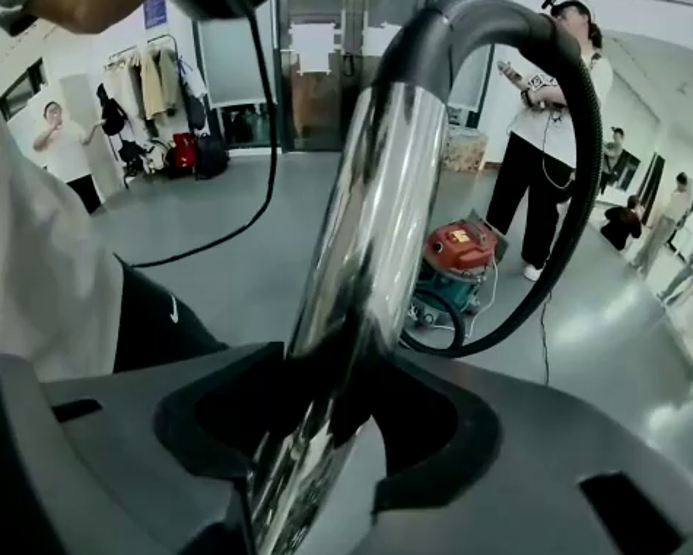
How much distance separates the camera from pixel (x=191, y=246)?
approx. 131 centimetres
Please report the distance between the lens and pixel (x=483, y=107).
approx. 216 centimetres
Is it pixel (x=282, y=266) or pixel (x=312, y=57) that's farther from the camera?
pixel (x=312, y=57)
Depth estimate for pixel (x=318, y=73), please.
approx. 184 centimetres
